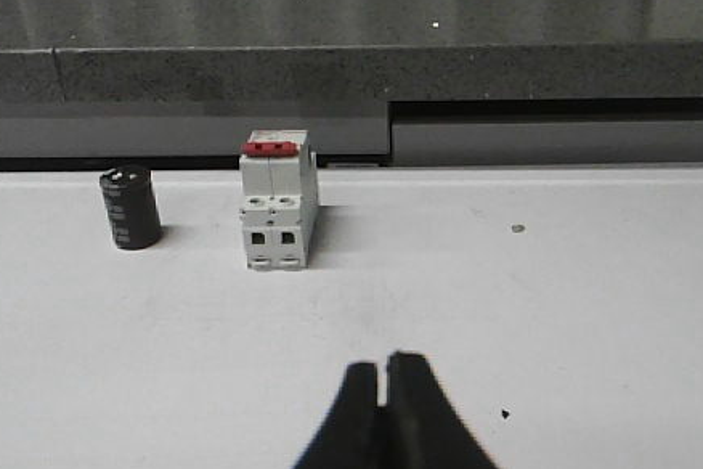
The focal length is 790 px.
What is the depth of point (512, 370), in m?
0.39
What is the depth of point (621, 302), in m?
0.43
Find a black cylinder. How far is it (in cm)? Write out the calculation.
Position in the image: (127, 193)
Edge pixels: (122, 166), (139, 248)
Size in the image = √((139 - 122)² + (248 - 166)²) = 84 px
Real size ≈ 5.2 cm
Depth = focal length · real size / size in the image = 790 · 5.2 / 84 = 48.9 cm
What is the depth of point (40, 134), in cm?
59.4
